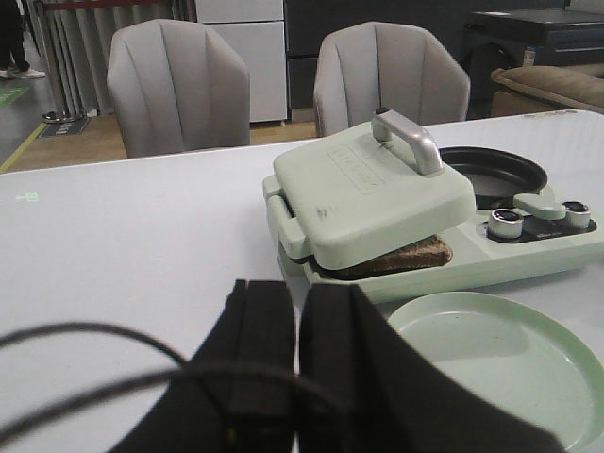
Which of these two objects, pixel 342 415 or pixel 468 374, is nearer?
pixel 342 415

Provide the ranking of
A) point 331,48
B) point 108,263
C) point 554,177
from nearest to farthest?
1. point 108,263
2. point 554,177
3. point 331,48

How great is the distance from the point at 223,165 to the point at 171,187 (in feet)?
0.381

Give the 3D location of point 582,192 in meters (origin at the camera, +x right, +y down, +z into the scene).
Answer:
(0.432, -0.019, 0.720)

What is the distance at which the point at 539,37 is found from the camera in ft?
6.784

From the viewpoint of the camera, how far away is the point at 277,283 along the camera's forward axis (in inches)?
4.37

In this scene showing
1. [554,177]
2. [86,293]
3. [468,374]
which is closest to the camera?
[468,374]

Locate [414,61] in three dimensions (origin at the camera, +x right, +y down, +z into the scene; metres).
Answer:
(0.345, -0.443, 1.434)

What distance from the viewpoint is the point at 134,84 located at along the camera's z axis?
1.577 m

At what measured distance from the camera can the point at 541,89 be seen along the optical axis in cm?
176.0

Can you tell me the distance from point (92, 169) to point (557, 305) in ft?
2.535

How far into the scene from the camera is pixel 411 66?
1.438 meters

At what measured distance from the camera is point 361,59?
4.688 feet

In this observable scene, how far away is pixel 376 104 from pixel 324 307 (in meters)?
1.428

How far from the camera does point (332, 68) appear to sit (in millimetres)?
1375

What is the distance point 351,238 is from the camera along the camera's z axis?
424 mm

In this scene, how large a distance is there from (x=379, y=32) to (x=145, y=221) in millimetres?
1062

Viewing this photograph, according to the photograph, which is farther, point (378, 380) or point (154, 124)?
point (154, 124)

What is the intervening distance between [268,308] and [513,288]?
48.4 centimetres

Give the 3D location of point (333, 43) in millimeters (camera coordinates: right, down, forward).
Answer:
(92, -485, 1394)

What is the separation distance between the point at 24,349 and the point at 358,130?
450mm

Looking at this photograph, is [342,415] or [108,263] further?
[108,263]

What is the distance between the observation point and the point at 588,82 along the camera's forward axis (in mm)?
1634
